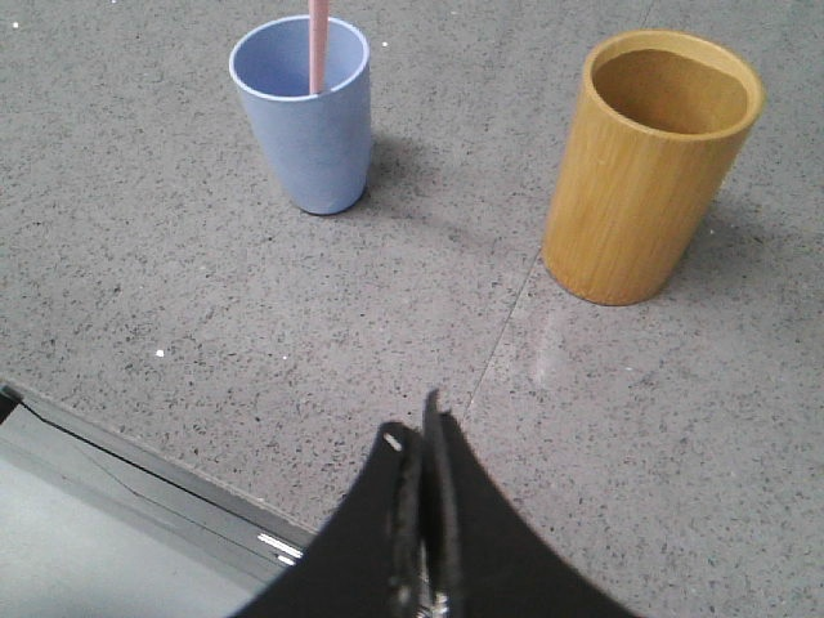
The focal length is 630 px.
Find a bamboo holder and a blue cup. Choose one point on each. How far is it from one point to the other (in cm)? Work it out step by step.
Bamboo holder: at (671, 103), depth ≈ 34.0 cm
Blue cup: at (313, 135), depth ≈ 35.6 cm
Offset across the image ≈ 19.4 cm
Depth offset = 35.6 - 34.0 = 1.6 cm
Distance = sqrt(offset across the image^2 + depth offset^2) = sqrt(19.4^2 + 1.6^2) = 19.5 cm
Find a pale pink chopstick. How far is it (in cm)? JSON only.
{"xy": [322, 28], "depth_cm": 30.0}
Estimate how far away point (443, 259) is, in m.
0.406
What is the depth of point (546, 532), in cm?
31.0
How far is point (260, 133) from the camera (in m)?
0.368
